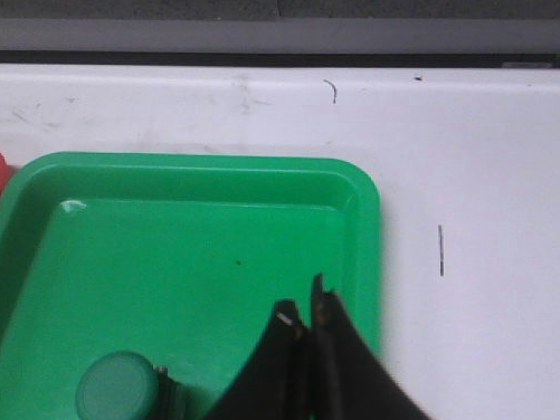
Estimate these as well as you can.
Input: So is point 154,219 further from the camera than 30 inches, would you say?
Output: Nope.
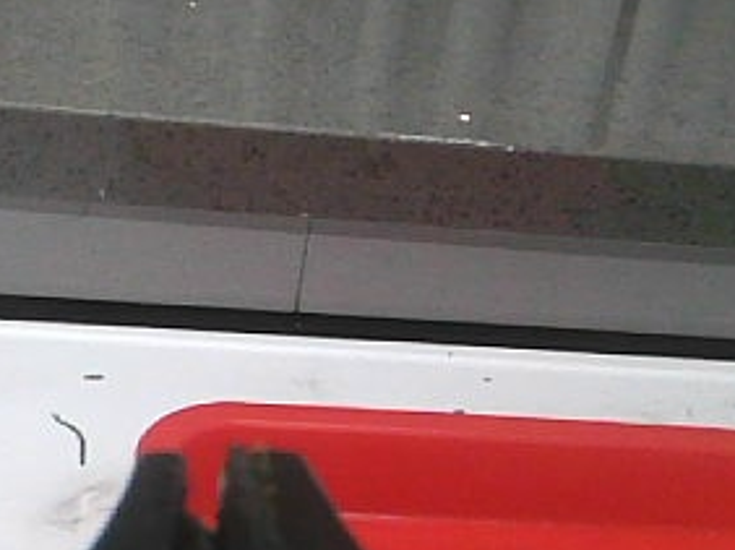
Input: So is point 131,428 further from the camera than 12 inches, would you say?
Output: Yep.
